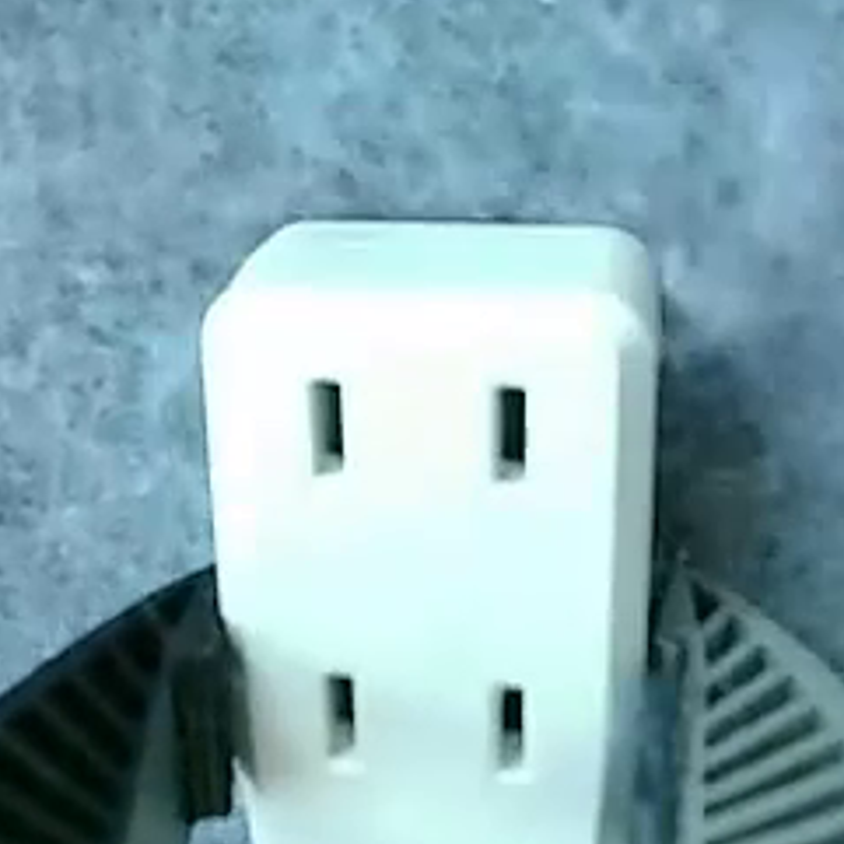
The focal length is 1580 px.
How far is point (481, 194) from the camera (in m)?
0.115
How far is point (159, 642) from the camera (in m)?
0.117
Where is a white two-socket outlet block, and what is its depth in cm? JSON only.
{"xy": [425, 390], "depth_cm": 10.5}
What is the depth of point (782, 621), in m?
0.123
